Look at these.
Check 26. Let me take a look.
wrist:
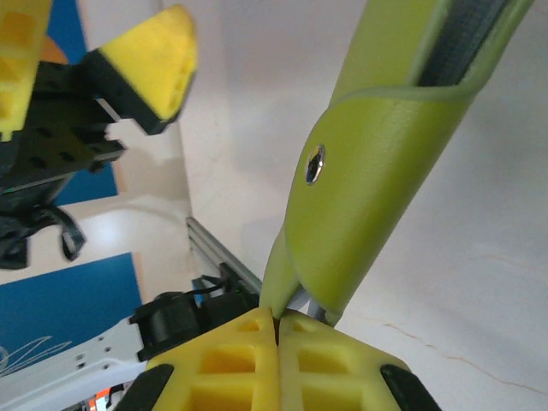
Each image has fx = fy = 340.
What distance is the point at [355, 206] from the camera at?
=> Its depth is about 66 mm.
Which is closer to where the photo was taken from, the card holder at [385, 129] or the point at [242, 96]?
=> the card holder at [385, 129]
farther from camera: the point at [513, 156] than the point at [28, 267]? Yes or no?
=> No.
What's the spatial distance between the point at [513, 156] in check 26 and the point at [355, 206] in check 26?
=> 121 mm
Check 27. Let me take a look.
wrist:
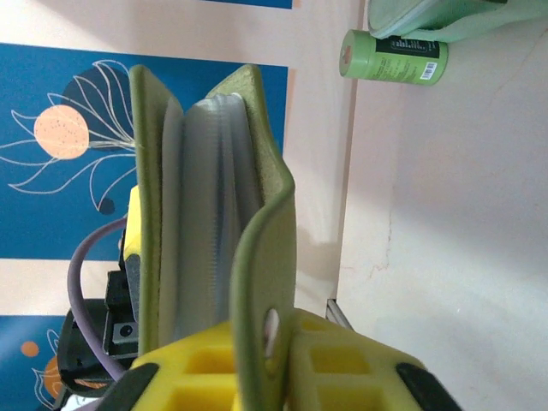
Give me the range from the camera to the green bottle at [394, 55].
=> About 352 mm from the camera.
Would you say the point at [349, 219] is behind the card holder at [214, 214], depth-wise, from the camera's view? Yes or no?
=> Yes.
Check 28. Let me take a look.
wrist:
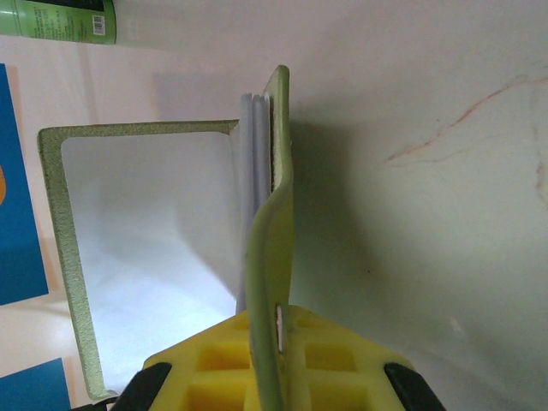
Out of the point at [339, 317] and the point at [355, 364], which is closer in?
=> the point at [355, 364]
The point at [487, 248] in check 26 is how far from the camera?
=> That's 163 mm.
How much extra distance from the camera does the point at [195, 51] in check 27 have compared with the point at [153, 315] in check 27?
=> 536 mm more distance.
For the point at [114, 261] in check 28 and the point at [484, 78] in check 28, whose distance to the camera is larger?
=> My answer is the point at [114, 261] in check 28.
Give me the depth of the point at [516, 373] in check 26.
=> 163 mm from the camera.
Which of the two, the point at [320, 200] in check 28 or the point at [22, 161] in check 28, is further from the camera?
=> The farther one is the point at [22, 161] in check 28.
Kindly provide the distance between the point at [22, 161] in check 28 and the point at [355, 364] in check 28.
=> Somewhere around 701 mm.
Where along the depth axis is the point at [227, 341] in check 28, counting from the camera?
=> The point at [227, 341] in check 28 sits about 73 mm away.
